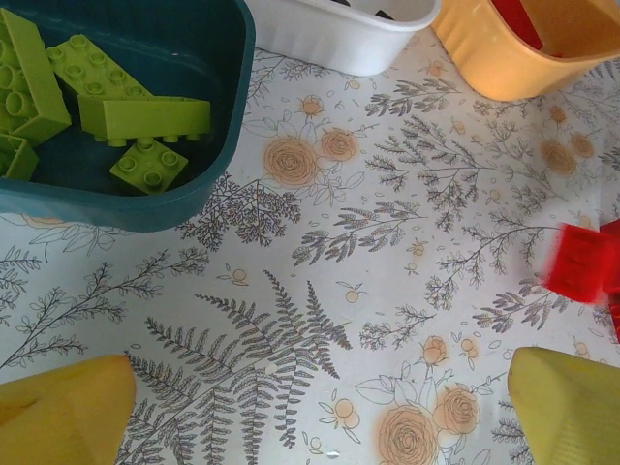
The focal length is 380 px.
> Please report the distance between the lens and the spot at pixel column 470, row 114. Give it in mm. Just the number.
340
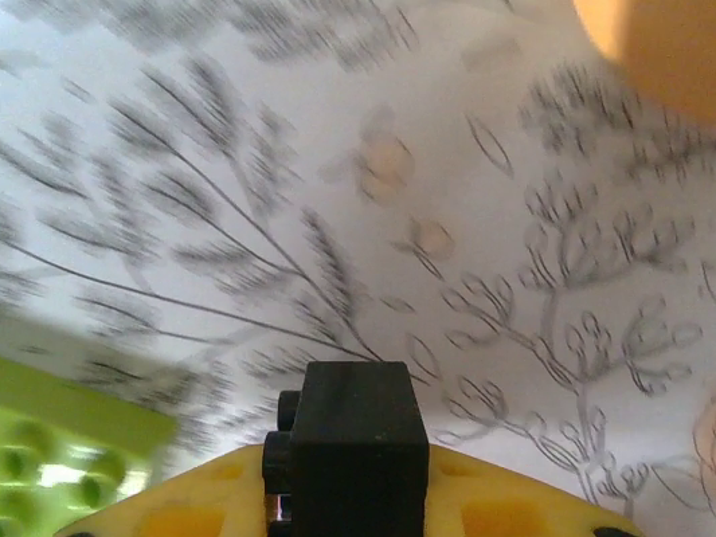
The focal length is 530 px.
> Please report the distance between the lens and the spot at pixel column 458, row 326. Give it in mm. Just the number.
116
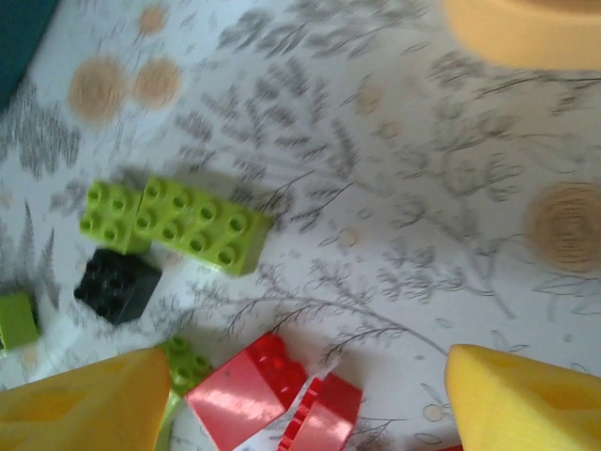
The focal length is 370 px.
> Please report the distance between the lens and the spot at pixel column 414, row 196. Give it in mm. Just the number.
171
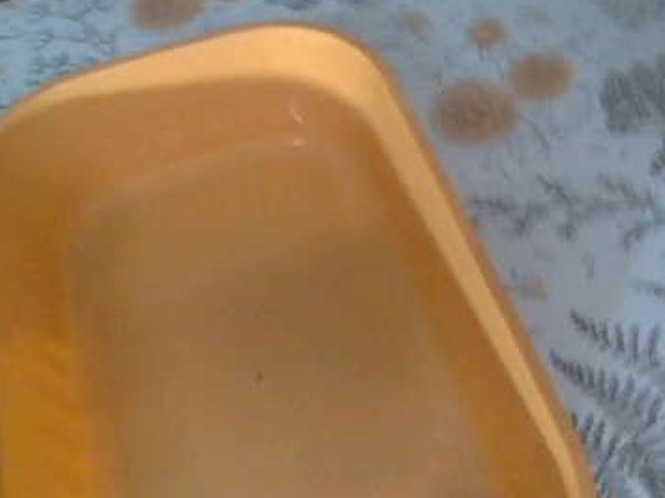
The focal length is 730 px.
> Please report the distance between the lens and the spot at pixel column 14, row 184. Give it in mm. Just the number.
281
